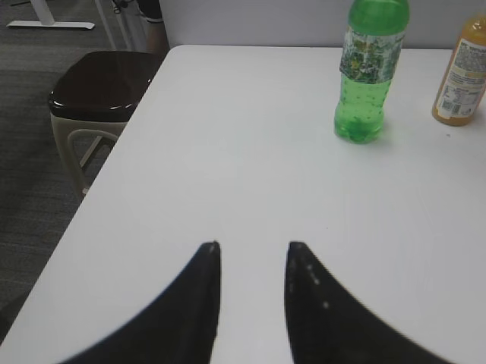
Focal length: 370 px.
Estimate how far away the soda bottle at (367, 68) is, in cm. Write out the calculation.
True size ≈ 5.9 cm
Edges: (339, 64), (393, 73)
Size in pixels = sqrt((393 - 339)^2 + (73 - 64)^2) = 55 px
Distance from the camera = focal length * true size / size in pixels = 370 * 5.9 / 55 = 39.7 cm
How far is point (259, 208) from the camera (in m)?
0.415
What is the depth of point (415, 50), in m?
0.618
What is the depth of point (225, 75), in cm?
59.9
